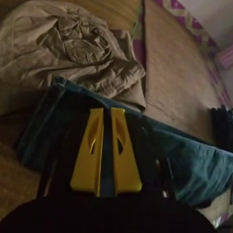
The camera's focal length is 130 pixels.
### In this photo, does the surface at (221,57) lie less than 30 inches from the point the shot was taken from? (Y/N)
N

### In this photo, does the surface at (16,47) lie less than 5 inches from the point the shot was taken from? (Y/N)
N

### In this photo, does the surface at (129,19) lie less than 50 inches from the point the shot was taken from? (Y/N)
Y

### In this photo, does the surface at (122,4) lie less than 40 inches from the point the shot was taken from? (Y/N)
Y

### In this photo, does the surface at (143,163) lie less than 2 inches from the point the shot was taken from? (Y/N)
N

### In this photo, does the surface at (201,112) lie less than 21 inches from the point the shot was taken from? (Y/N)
N

